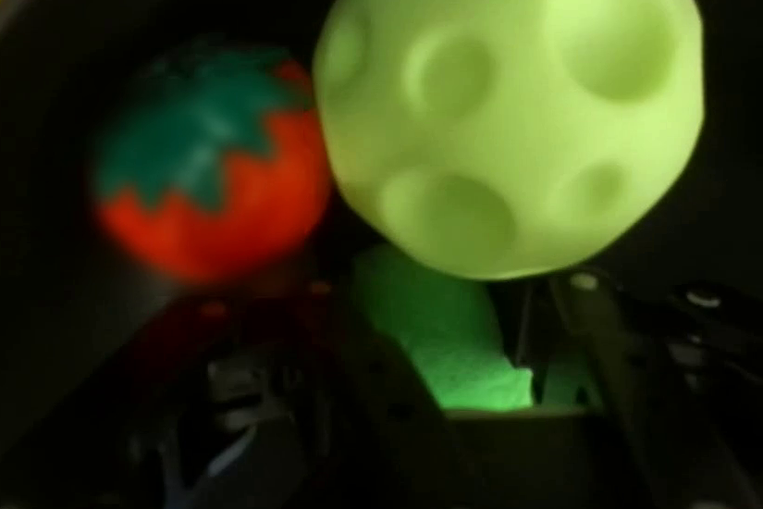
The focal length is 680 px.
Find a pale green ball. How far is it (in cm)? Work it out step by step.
Location: (510, 86)
Edges: (315, 94), (704, 85)
Size in pixels = sqrt((704 - 315)^2 + (94 - 85)^2) = 389 px
Real size ≈ 6.0 cm
Distance from the camera = focal length * real size / size in pixels = 680 * 6.0 / 389 = 10.5 cm
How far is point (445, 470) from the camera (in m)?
0.075
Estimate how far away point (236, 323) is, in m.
0.118
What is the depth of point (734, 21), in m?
0.149
